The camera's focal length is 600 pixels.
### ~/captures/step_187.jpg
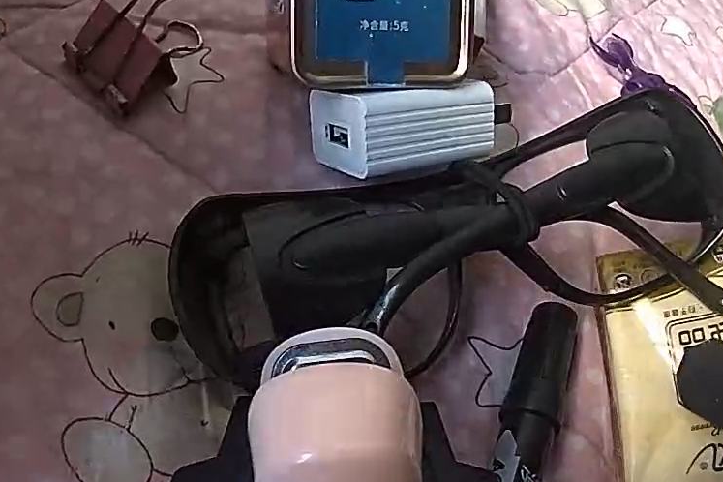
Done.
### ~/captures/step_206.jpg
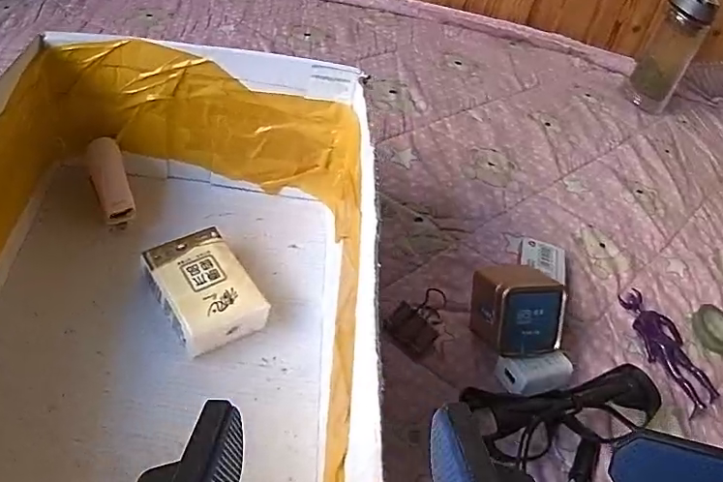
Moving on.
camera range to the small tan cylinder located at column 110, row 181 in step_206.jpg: 15 inches
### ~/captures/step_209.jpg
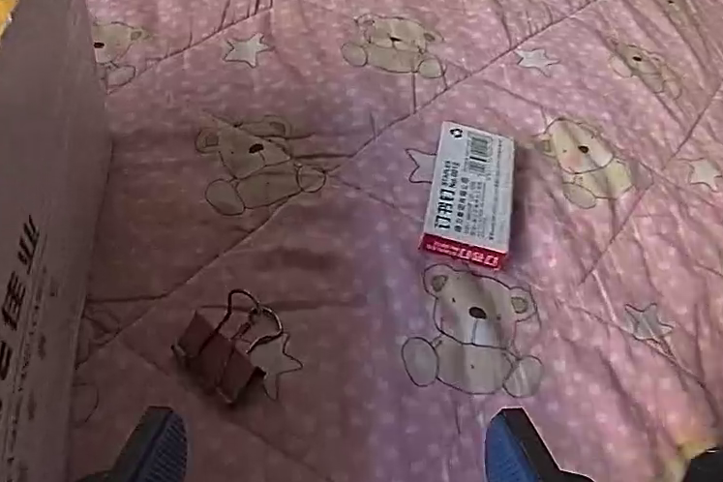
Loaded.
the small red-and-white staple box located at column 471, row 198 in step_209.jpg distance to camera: 10 inches
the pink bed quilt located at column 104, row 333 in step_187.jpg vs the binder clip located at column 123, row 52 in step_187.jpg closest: The pink bed quilt
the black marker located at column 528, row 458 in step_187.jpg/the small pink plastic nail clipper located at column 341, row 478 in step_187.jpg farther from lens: The black marker
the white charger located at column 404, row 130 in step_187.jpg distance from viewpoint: 6 inches
